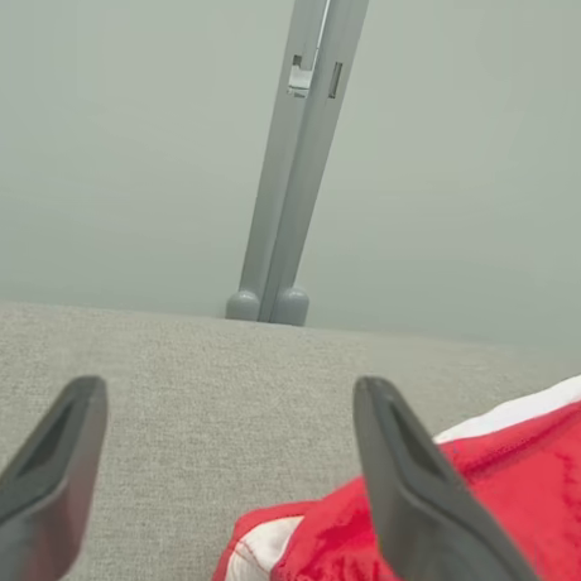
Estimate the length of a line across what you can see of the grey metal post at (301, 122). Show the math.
True size ≈ 7.0 cm
Edge pixels: (272, 116), (335, 129)
Size in pixels = √((335 − 272)² + (129 − 116)²) = 64 px
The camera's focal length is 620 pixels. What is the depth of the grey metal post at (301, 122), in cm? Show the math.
Depth = focal length × true size / size in pixels = 620 × 7.0 / 64 = 67.8 cm
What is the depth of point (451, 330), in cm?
82.1
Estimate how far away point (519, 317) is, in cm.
82.1
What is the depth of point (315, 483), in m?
0.28
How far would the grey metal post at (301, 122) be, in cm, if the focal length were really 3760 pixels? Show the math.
Depth = focal length × true size / size in pixels = 3760 × 7.0 / 64 = 411.2 cm
